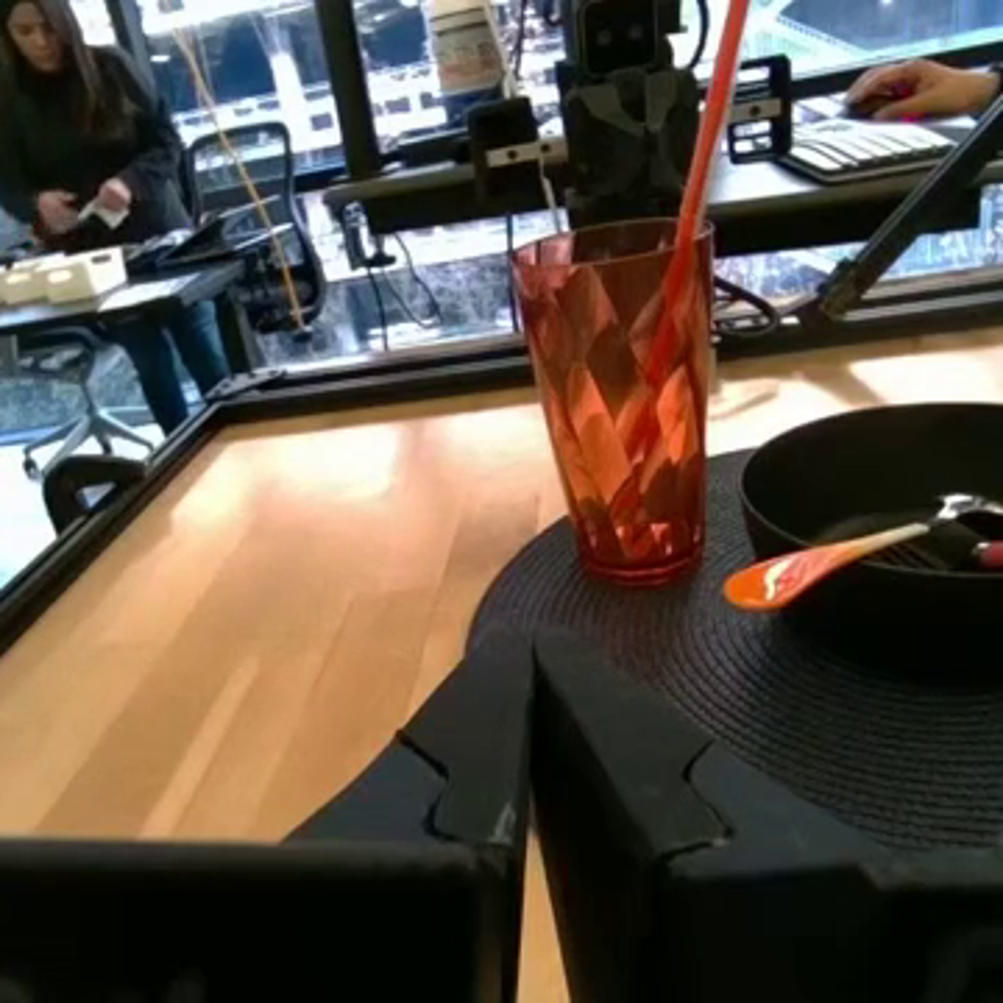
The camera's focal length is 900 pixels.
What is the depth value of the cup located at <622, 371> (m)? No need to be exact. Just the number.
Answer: 0.40
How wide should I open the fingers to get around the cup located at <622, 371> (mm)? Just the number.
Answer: 77
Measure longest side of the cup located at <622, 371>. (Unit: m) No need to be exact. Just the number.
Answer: 0.18
